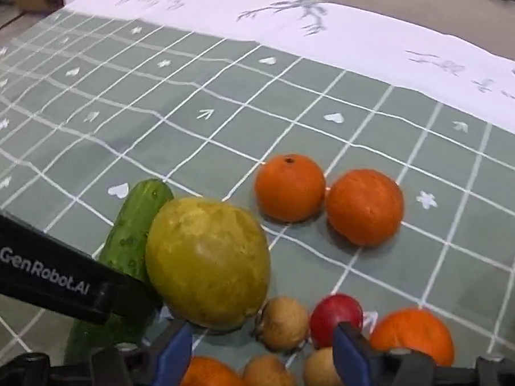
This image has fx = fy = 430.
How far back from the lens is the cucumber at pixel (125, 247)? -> about 0.217 metres
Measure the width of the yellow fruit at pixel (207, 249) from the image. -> about 0.059 metres
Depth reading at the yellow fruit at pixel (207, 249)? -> about 0.187 metres
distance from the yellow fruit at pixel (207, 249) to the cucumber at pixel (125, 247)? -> about 0.056 metres
